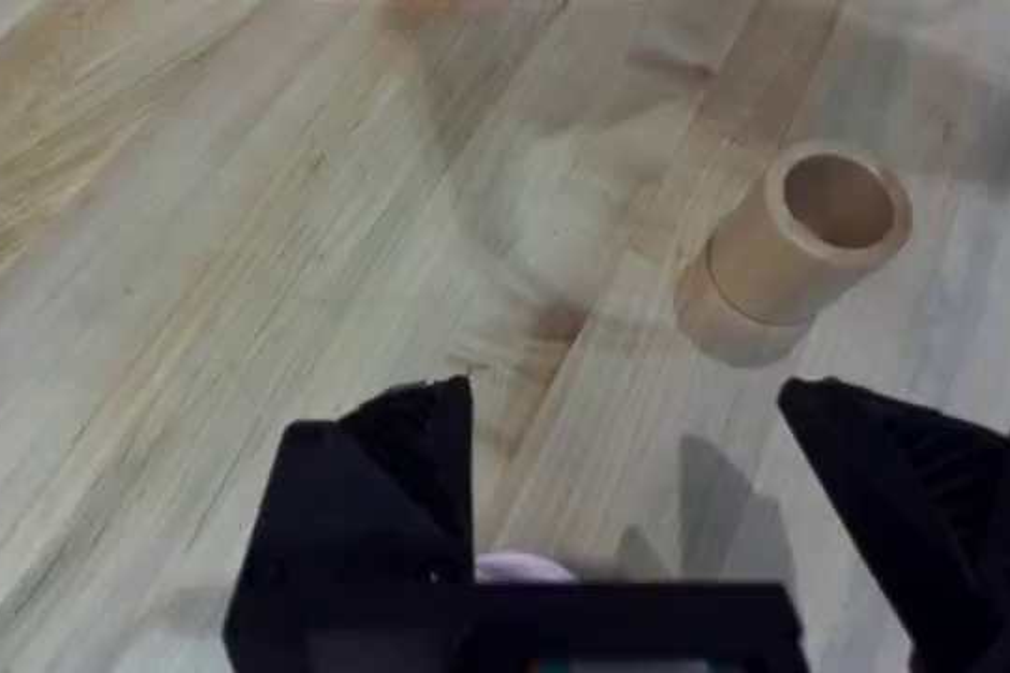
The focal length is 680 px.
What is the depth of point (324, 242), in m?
0.309
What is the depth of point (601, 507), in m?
0.272
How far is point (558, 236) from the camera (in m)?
0.318
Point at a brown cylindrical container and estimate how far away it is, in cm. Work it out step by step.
Pixel: (764, 298)
Endpoints: (740, 204), (834, 298)
Size in the image = √((834 - 740)² + (298 - 204)²) = 133 px
True size ≈ 5.4 cm
Depth = focal length × true size / size in the image = 680 × 5.4 / 133 = 27.6 cm
